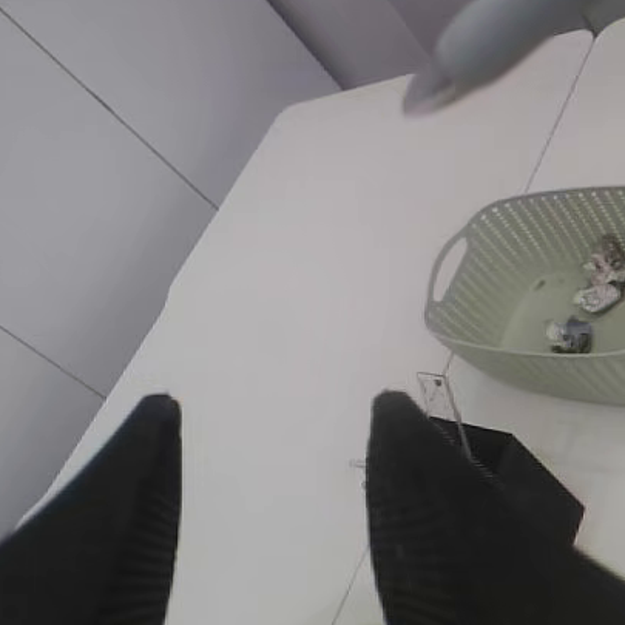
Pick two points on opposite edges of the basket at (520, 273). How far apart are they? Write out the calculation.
Physical span ≈ 17.3 cm
Opposite edges: (575, 190), (575, 398)
Apparent span = 398 - 190 = 208 px
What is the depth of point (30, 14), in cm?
118.9
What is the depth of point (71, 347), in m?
1.226
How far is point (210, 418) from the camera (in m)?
0.930
